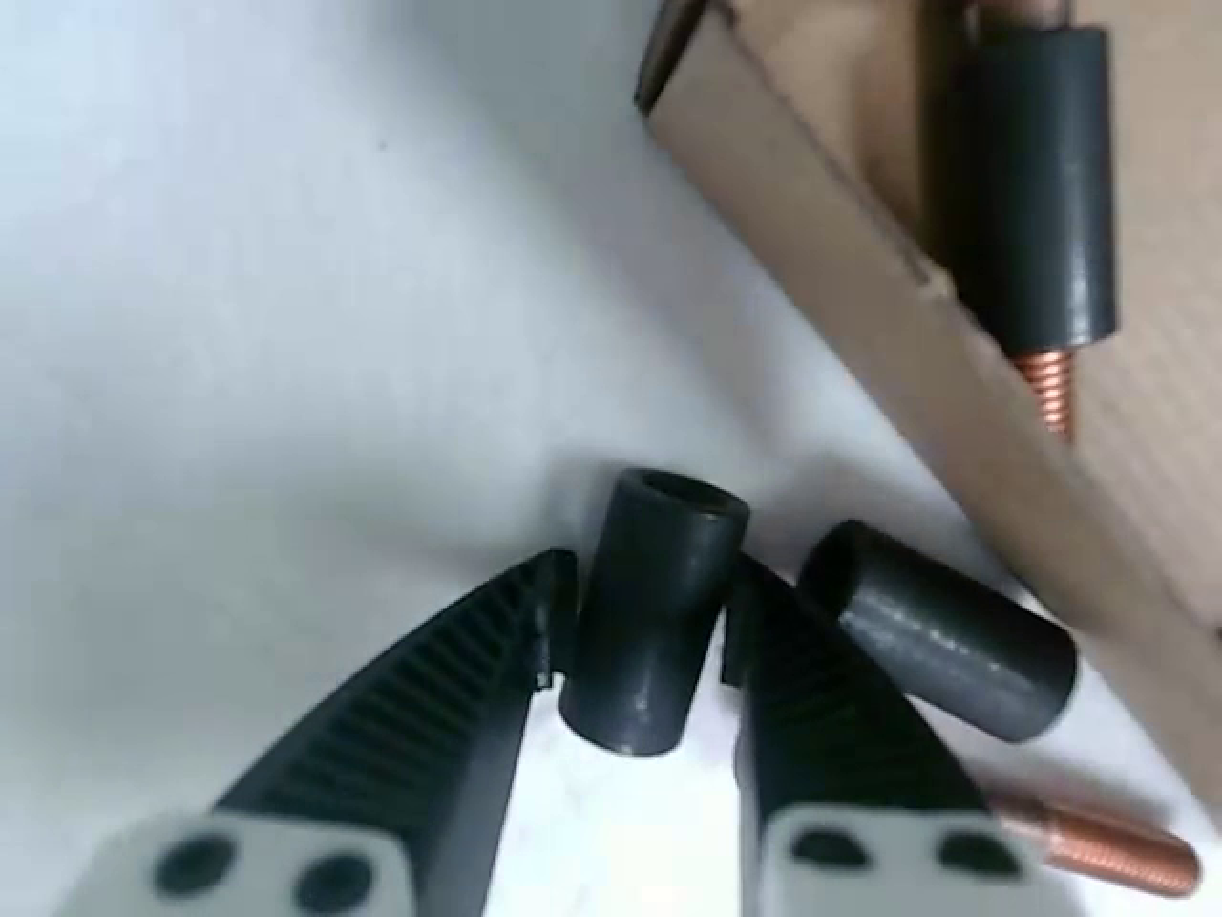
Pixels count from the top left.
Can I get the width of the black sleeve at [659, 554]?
Probably around 0.019 metres.
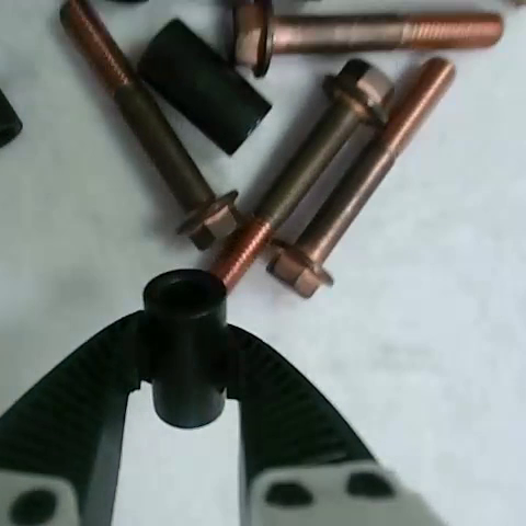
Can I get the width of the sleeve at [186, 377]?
Probably around 0.018 metres.
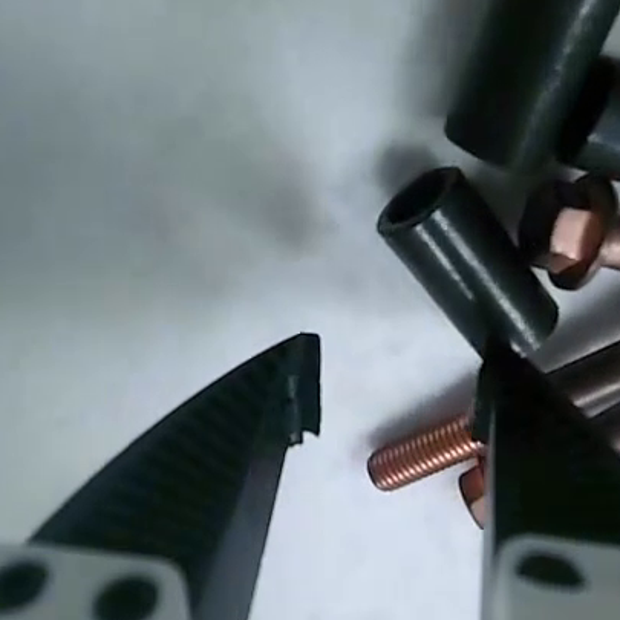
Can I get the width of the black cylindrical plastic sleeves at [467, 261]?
Probably around 0.018 metres.
